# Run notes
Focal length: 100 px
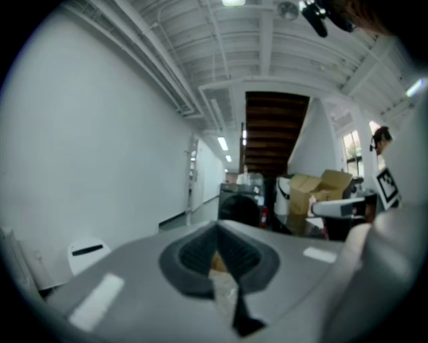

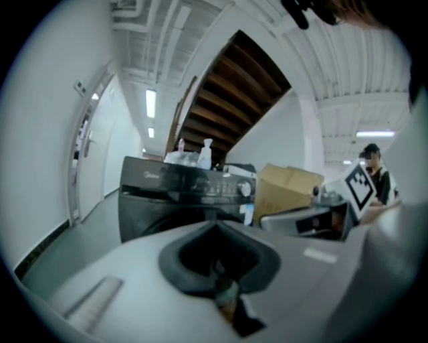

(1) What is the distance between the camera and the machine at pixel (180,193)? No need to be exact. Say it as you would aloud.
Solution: One foot
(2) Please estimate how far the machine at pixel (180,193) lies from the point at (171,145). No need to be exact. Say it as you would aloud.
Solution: Six feet
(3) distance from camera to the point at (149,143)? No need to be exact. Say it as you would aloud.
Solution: Thirteen feet
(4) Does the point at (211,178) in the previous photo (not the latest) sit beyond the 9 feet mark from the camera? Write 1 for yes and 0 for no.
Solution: 1
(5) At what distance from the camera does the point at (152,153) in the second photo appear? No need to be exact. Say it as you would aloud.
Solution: Thirteen feet
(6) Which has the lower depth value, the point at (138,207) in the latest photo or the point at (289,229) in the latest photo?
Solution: The point at (289,229) in the latest photo
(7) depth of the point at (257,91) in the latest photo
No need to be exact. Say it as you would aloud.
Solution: Four feet
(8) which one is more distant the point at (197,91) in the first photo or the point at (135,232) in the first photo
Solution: The point at (197,91) in the first photo
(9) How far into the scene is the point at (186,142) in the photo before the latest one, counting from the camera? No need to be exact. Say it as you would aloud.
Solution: Seven feet
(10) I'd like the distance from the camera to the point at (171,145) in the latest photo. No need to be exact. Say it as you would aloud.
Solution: Six feet
